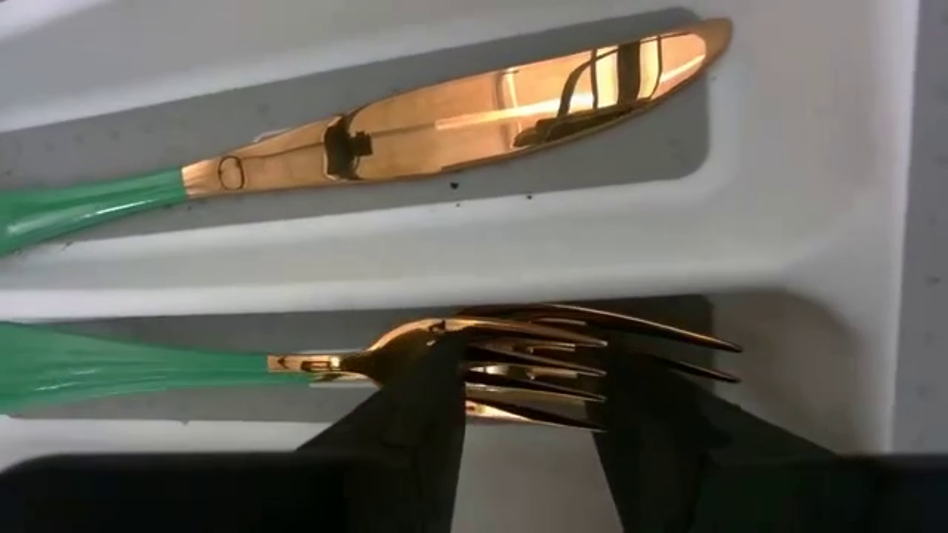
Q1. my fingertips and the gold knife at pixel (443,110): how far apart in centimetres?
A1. 5.5 cm

